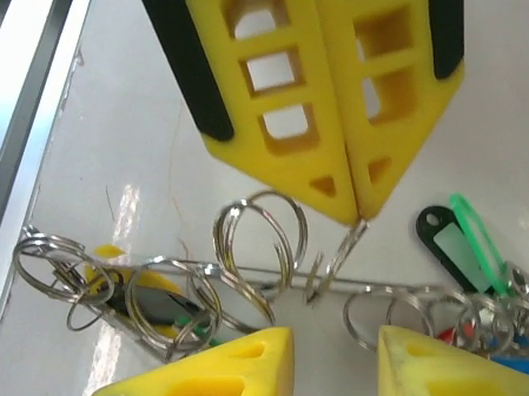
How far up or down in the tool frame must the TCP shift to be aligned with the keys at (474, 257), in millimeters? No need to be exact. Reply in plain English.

It's 42 mm down.

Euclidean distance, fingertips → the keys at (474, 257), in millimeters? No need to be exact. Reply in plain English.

Distance from the fingertips to the keys at (474, 257): 116 mm.

